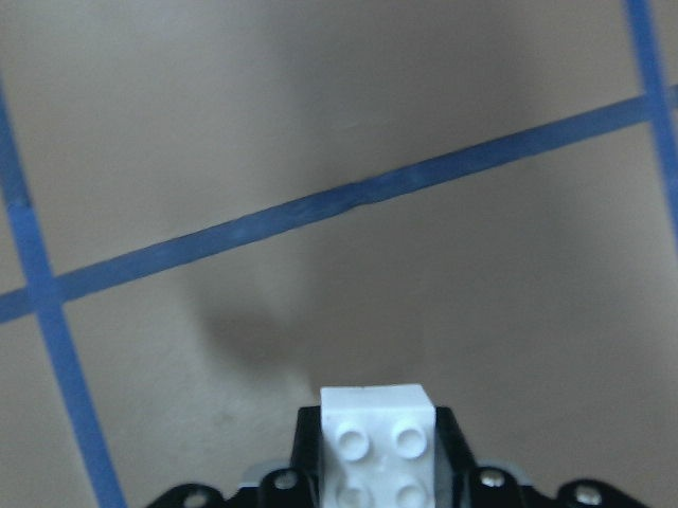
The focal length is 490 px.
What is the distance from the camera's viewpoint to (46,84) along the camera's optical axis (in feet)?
0.604

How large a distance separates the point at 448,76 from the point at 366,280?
0.086 m

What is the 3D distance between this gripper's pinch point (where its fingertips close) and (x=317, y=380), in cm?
4.0

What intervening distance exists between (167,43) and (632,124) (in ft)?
0.609

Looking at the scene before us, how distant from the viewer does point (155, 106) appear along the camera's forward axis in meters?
0.187

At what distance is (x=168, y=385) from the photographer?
0.621ft

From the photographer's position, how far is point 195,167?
18.8 cm

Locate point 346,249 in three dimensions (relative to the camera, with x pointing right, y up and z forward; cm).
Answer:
(0.2, 0.3, 19.2)

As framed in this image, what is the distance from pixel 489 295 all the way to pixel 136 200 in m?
0.142

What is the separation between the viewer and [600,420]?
199 mm

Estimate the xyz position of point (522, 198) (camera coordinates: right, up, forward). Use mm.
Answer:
(72, 23, 195)

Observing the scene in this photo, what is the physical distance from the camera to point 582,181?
0.196 meters

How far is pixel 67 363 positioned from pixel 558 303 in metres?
0.193

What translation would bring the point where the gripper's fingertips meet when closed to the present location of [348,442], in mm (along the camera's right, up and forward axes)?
(-11, 6, -25)

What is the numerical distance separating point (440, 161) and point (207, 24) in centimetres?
10.3

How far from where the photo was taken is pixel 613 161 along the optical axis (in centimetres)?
19.7

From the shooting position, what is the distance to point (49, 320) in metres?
0.186

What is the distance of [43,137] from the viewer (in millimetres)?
185

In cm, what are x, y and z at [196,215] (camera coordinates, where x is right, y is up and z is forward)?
(-5.6, 1.6, 18.8)

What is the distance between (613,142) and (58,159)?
0.710 ft

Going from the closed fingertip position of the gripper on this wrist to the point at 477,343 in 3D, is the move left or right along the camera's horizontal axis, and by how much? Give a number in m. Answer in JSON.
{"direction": "right", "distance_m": 0.041}

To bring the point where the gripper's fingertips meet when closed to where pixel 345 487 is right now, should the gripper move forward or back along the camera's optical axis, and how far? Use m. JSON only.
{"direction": "back", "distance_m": 0.025}
